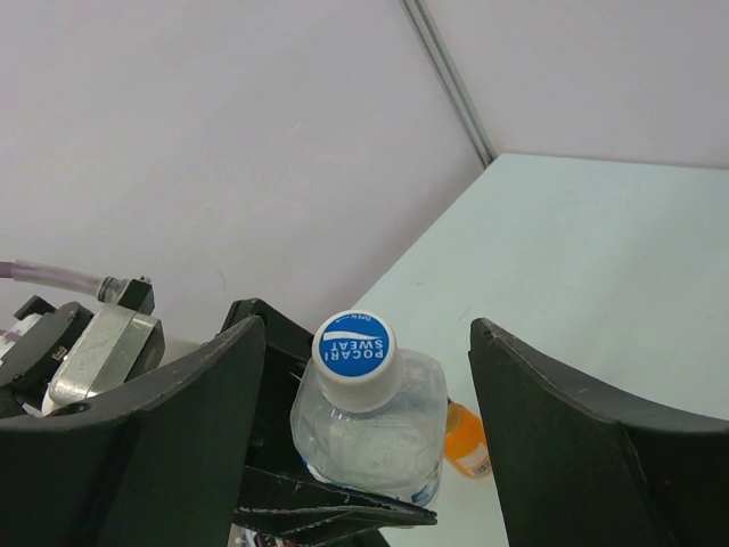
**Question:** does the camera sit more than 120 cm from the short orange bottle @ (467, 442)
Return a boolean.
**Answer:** False

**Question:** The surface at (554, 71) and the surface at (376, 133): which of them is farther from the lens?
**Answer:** surface at (376, 133)

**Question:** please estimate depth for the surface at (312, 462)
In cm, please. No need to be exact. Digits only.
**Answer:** 20

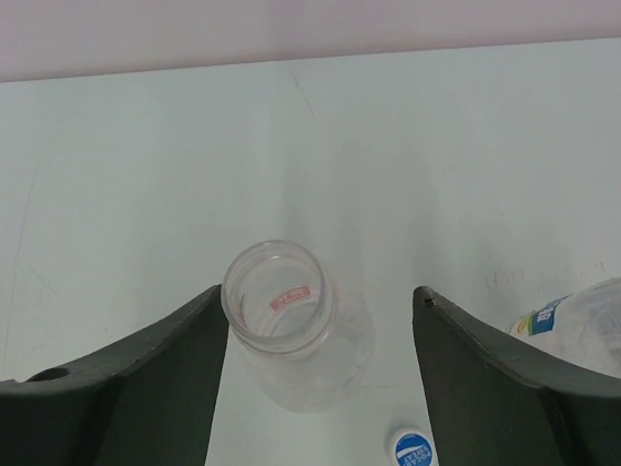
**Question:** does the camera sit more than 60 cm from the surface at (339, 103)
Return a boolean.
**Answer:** False

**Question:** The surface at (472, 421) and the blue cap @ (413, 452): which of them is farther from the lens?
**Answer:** blue cap @ (413, 452)

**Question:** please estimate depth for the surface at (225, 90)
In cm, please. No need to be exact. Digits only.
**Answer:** 42

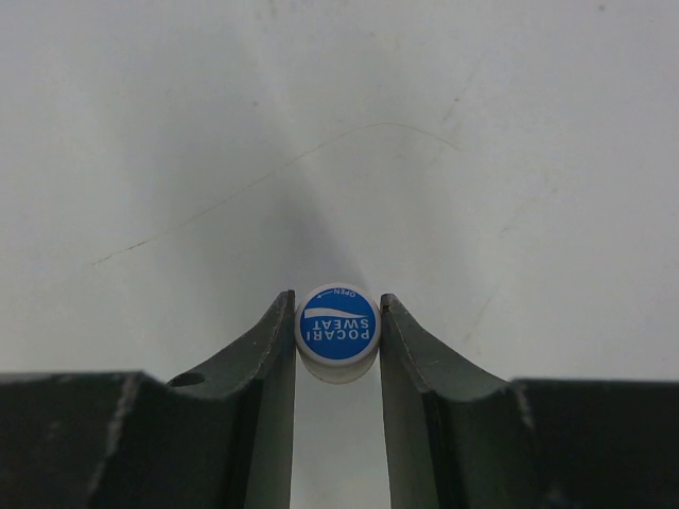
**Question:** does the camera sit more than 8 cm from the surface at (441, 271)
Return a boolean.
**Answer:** True

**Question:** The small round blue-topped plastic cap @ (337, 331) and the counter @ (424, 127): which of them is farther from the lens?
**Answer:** counter

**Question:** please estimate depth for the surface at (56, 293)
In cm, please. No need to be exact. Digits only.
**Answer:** 19

